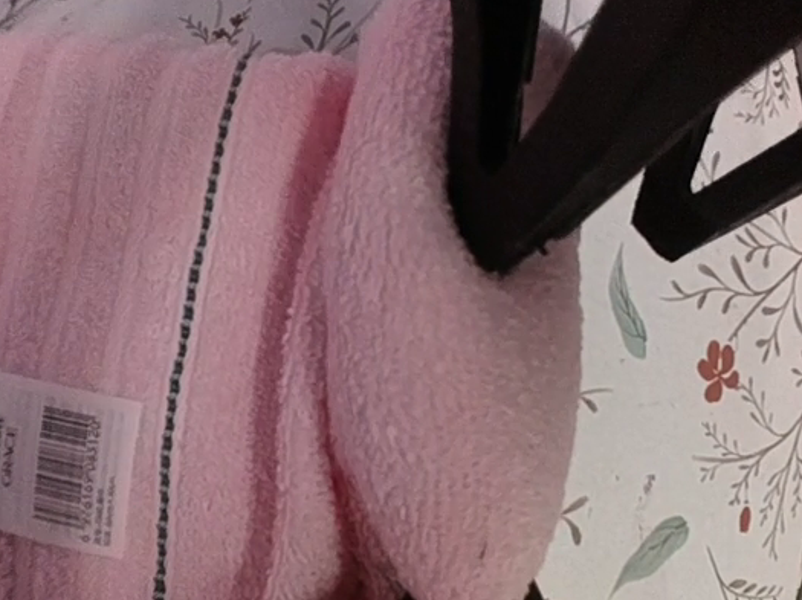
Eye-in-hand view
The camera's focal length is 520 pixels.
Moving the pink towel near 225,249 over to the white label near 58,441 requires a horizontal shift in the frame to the left.
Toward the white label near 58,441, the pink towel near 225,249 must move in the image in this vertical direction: down.
